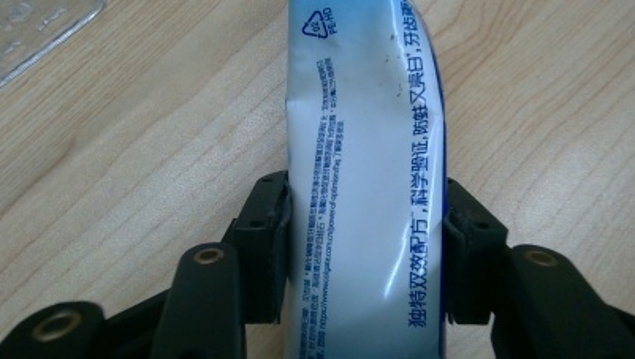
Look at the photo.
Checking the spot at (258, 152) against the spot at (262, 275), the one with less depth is the spot at (262, 275).
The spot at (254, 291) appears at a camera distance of 74 mm.
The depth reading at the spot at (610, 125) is 114 mm.
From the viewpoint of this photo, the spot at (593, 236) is 109 mm away.
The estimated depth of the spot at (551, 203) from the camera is 111 mm.
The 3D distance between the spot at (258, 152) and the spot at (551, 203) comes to 98 mm.
